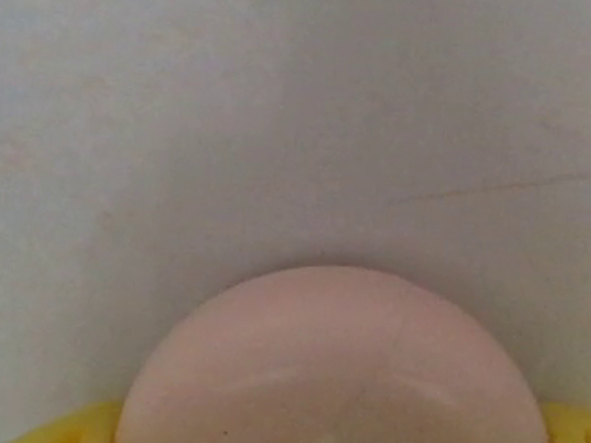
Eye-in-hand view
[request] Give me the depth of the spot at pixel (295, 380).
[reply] 2.9 inches
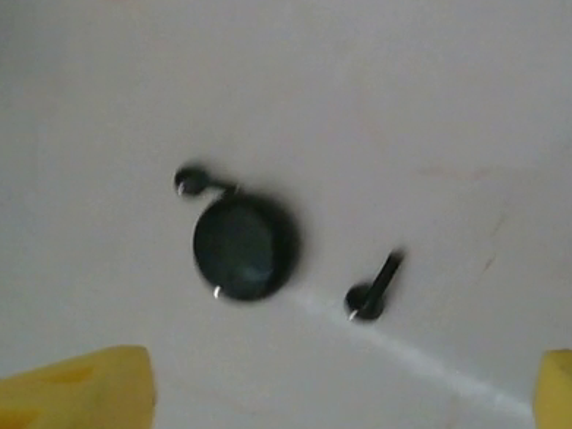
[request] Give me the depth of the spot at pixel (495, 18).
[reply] 8.0 inches
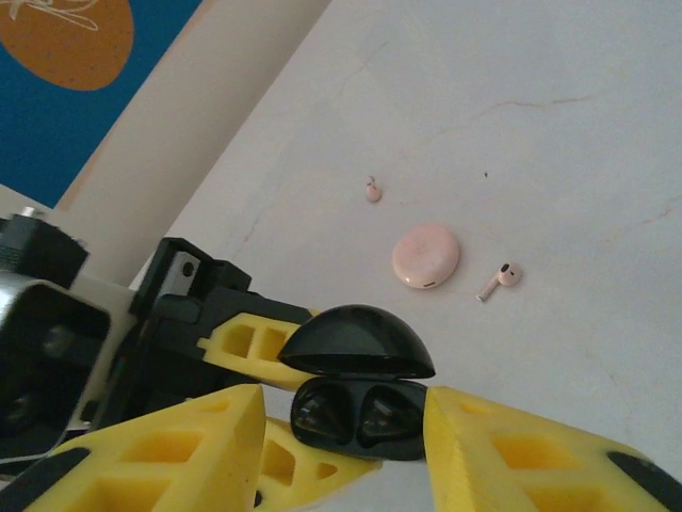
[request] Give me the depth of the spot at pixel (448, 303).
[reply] 11.3 inches
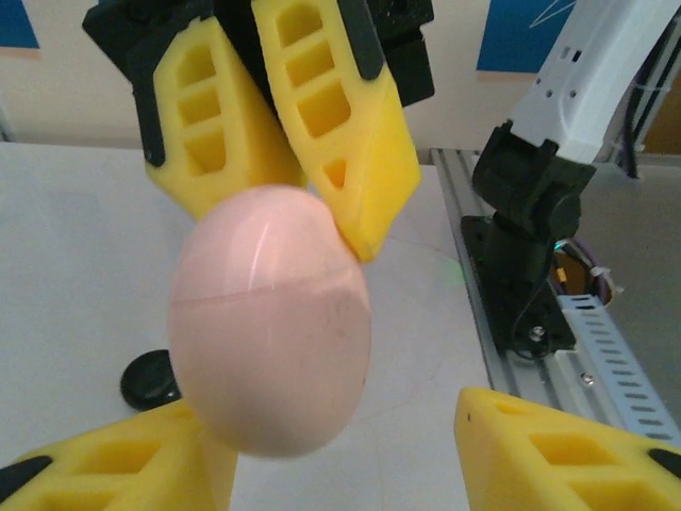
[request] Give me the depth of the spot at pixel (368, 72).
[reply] 3.4 inches
